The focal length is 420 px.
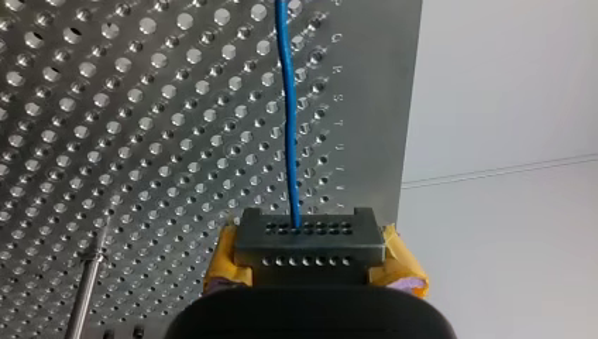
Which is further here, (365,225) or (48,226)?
(48,226)

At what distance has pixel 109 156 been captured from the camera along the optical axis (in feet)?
0.93

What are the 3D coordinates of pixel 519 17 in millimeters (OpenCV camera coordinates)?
(498, -372, 970)

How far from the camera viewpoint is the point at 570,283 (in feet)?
3.21

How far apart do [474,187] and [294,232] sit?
122.0 cm

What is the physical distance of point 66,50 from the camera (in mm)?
234

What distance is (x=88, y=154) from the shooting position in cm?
28.1

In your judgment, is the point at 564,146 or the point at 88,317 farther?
the point at 564,146

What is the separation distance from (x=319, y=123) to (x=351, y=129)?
2.4 cm

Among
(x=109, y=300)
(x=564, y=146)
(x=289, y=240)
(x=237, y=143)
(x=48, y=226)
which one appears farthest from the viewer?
(x=564, y=146)

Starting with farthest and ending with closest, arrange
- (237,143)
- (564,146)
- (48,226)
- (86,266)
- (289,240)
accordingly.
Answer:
(564,146) > (86,266) > (48,226) > (237,143) > (289,240)

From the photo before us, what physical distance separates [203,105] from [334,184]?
117 millimetres

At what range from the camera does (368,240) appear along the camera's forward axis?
0.12 meters

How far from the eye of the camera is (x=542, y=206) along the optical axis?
115.7 centimetres

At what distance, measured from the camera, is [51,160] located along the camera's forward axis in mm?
280

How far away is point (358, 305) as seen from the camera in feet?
0.27

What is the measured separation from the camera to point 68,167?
285 millimetres

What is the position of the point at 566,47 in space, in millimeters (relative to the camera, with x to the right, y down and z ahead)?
(647, -326, 1037)

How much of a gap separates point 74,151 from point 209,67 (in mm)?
108

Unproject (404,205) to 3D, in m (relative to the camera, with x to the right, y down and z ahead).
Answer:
(0.293, 0.068, 1.204)

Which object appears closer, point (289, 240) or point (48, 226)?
point (289, 240)

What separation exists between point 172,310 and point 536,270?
3.003 feet

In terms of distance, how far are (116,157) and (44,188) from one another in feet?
0.19
